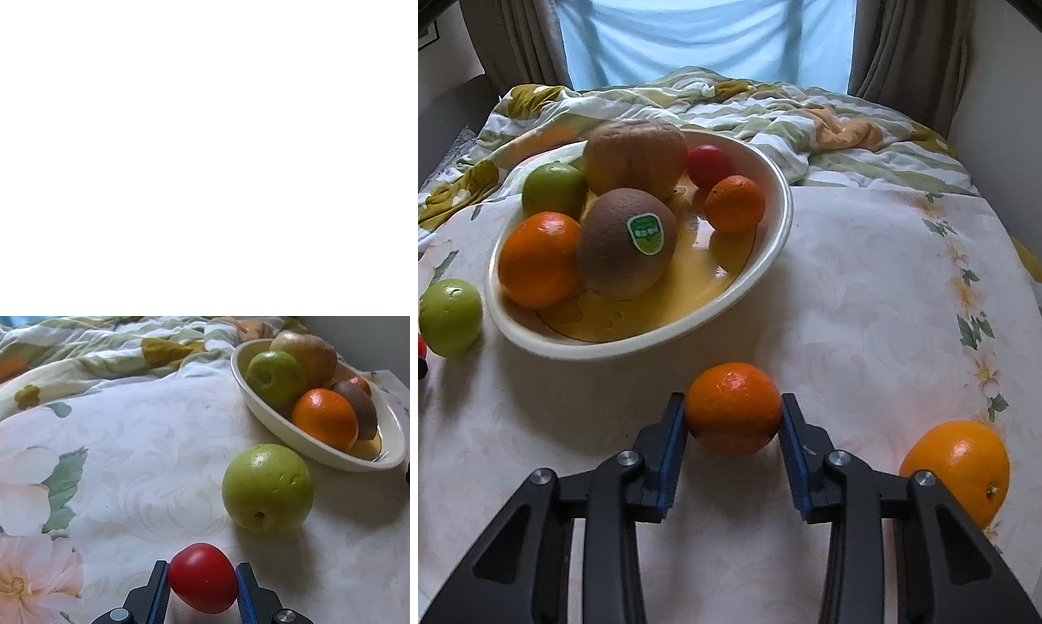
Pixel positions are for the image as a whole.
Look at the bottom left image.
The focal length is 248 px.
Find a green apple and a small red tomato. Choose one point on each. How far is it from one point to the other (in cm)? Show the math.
Green apple: at (267, 488), depth: about 11.9 cm
Small red tomato: at (204, 577), depth: about 10.2 cm
Gap in the image plane: about 4.9 cm
Depth gap = 11.9 - 10.2 = 1.7 cm
Straight-line distance = sqrt(gap in the image plane^2 + depth gap^2) = sqrt(4.9^2 + 1.7^2) = 5.2 cm
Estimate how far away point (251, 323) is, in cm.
71.0
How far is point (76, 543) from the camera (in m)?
0.137
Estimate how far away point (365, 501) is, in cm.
18.1
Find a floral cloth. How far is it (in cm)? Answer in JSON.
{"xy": [133, 484], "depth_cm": 16.2}
